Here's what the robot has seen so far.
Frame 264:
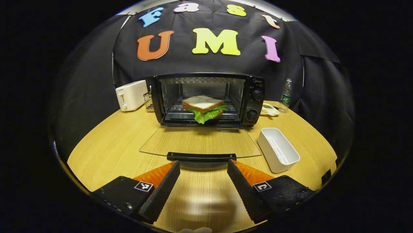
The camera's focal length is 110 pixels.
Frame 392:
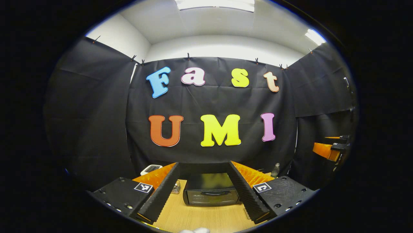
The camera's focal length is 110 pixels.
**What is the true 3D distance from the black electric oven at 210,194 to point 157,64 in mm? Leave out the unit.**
1247

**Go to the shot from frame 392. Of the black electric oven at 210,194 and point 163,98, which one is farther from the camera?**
point 163,98

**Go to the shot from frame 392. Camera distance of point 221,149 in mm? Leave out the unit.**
746

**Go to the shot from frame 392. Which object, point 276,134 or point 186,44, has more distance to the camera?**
point 186,44

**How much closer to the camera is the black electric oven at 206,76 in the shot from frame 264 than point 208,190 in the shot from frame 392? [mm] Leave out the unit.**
113

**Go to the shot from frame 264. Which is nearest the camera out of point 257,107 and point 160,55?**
point 257,107

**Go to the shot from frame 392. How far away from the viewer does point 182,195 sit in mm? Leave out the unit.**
455

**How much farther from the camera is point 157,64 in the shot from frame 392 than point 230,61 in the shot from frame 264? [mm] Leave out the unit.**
306

